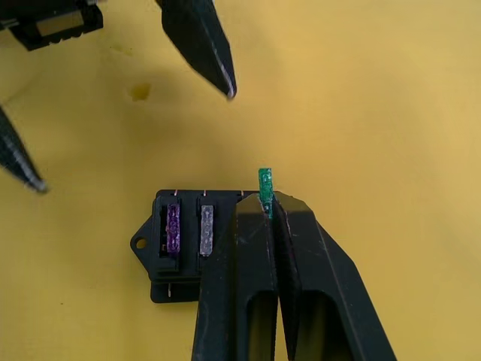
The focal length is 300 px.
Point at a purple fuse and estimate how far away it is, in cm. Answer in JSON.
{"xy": [173, 229], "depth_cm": 12.8}
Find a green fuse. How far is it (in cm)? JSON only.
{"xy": [266, 189], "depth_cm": 9.8}
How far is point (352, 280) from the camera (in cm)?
6.4
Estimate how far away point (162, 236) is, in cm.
12.9
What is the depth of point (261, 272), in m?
0.061
